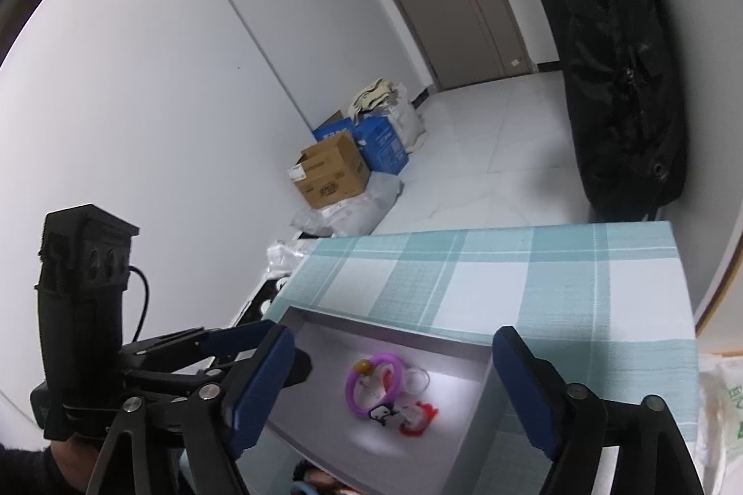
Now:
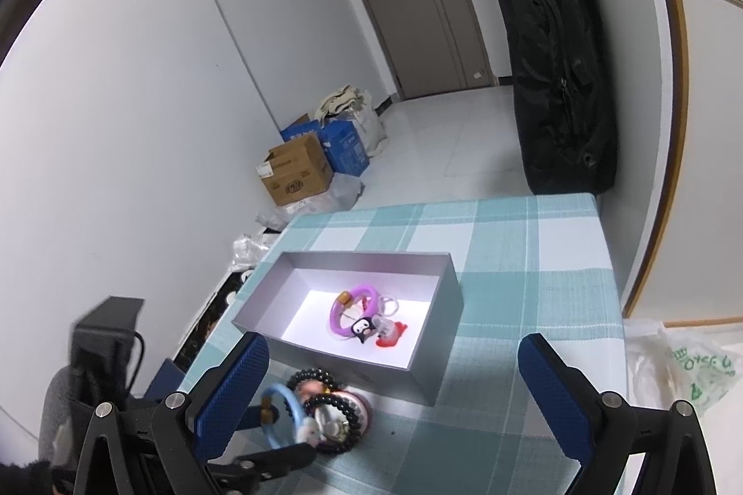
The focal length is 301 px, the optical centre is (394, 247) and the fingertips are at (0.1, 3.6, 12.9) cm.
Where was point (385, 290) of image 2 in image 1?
[413, 360]
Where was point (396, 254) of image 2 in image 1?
[422, 333]
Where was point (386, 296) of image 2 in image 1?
[414, 367]
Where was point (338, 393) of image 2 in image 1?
[348, 492]
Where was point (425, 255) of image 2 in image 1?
[462, 341]
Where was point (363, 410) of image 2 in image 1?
out of view
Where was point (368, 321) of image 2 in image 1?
[388, 408]
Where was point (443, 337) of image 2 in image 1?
[481, 446]
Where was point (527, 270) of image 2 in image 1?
[594, 338]
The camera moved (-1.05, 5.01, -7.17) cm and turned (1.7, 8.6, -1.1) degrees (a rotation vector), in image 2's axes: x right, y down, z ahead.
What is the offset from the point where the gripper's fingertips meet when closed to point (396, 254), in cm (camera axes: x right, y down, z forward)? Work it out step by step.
In image 1: (422, 333)
Lens distortion: small
Without the rotation = (422, 333) rotated by (-1.7, -8.6, 1.1) degrees = (375, 343)
Shift in y = 343 − 254 = 89 px
Pixels from centre = 343 − 247 = 96 px
Depth = (focal length × move down − pixels from centre × move ahead) / shift = (301 × 5.01 − 96 × (-7.17)) / 89 = (1508.01 − (-688.32)) / 89 = 2196.33 / 89 = 24.7 cm
Right of the camera = (x − centre x) × depth / focal length = (396 − 394) × 24.7 / 301 = 0.2 cm
Down from the camera = (y − centre y) × depth / focal length = (254 − 247) × 24.7 / 301 = 0.6 cm
Offset = (right, down, depth) − fingertips = (0.2, 0.6, 24.7) − (0.1, 3.6, 12.9) = (0.1, -3.0, 11.8) cm
Would the fingertips close on that exact spot? no
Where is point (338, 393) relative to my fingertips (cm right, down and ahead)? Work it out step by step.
In image 1: (348, 492)
Lens distortion: too large to triangulate
Depth ≈ 20.2 cm
Right of the camera ≈ -4.2 cm
Down from the camera ≈ 10.9 cm
Offset = (right, down, depth) − fingertips = (-4.2, 10.9, 20.2) − (0.1, 3.6, 12.9) = (-4.3, 7.3, 7.3) cm
Would the fingertips close on that exact spot? no
